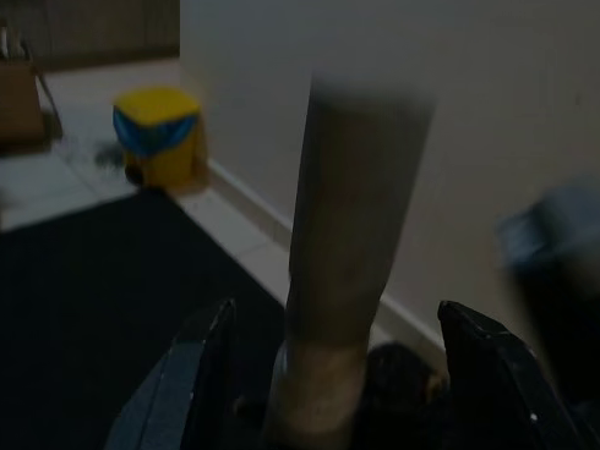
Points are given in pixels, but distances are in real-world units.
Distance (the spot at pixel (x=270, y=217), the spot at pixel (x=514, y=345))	1271 mm.
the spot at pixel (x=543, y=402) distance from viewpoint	73 mm.
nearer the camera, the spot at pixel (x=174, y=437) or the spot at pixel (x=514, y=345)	The spot at pixel (x=174, y=437).
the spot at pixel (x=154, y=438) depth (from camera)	68 mm.
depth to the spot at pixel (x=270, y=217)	1351 mm.
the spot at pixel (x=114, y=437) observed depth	72 mm.
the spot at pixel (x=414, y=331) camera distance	1109 mm.
